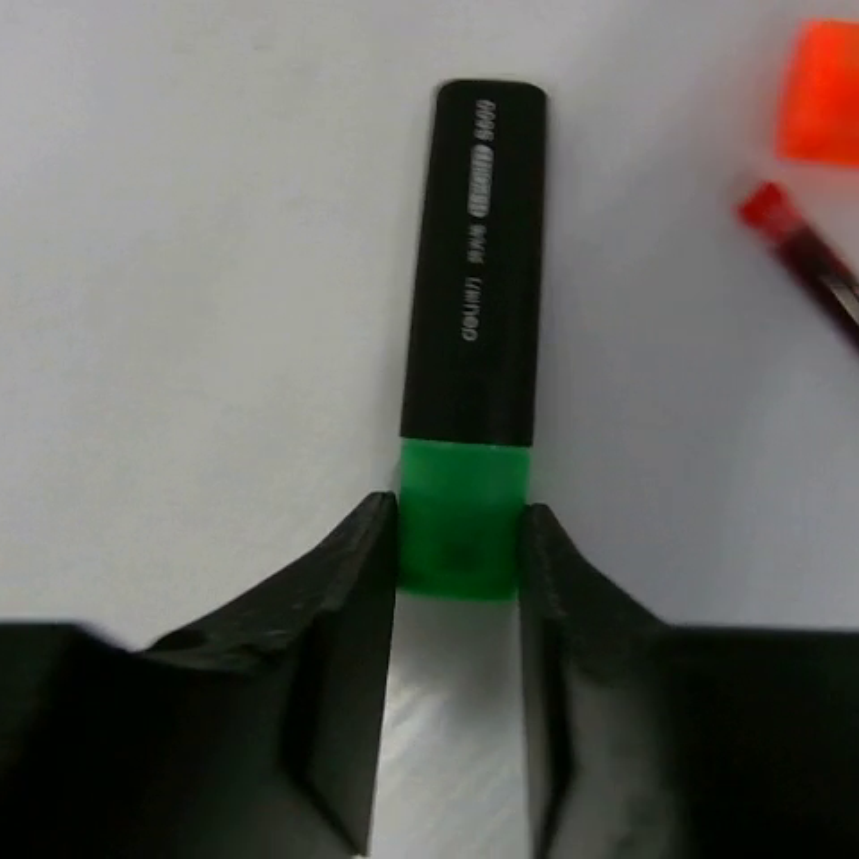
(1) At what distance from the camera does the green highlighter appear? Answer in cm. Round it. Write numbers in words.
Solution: fourteen centimetres
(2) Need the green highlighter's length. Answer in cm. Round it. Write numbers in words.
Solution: ten centimetres
